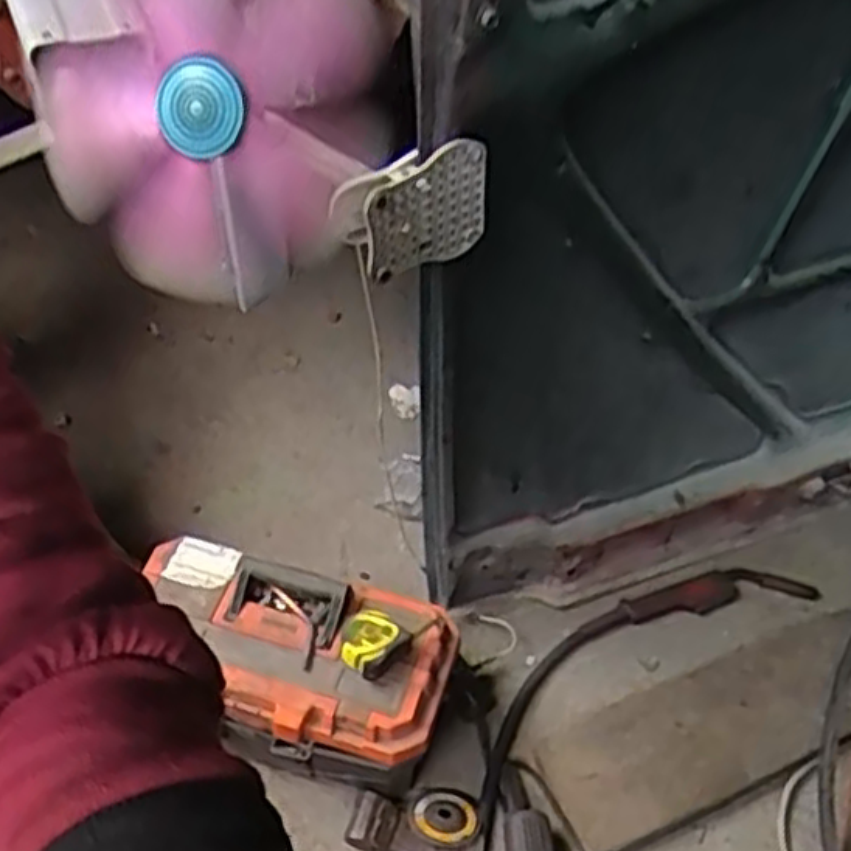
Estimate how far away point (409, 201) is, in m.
0.87
